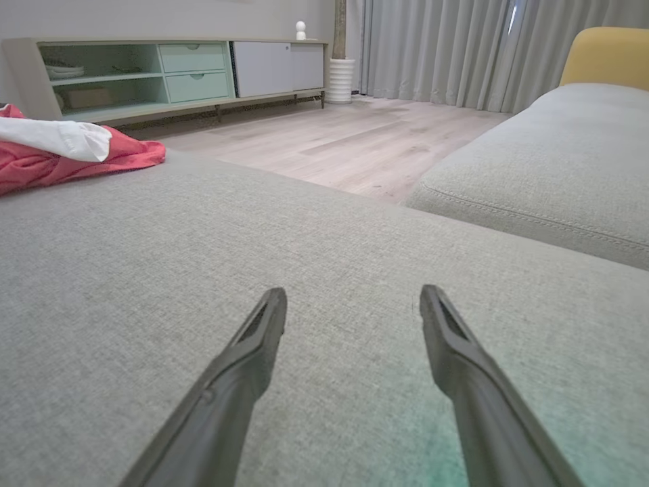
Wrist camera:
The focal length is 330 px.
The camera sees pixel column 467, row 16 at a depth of 2979 millimetres.
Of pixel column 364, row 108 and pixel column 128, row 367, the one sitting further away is pixel column 364, row 108.
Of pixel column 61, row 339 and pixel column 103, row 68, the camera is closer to pixel column 61, row 339.
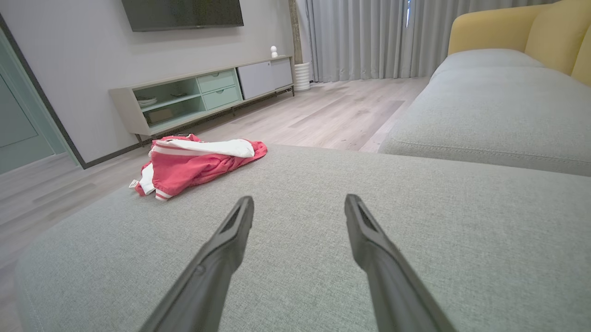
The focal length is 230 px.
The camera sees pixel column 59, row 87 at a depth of 1498 millimetres.
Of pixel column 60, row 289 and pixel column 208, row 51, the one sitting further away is pixel column 208, row 51.
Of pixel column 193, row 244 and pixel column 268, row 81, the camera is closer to pixel column 193, row 244.
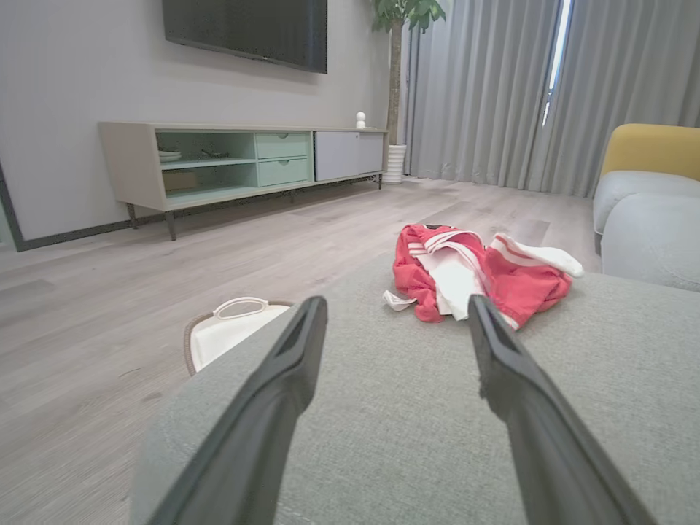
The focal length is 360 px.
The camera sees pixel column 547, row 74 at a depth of 3133 millimetres.
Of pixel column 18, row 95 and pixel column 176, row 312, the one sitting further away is pixel column 18, row 95.
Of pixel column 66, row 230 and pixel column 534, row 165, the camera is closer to pixel column 66, row 230.
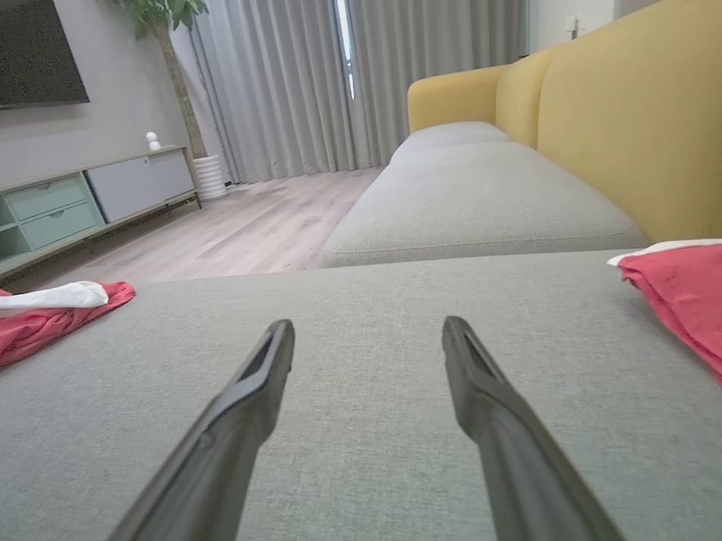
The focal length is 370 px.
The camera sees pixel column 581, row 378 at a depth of 229 millimetres.
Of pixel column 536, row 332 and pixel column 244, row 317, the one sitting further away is pixel column 244, row 317.
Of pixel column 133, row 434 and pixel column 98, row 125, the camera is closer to pixel column 133, row 434.
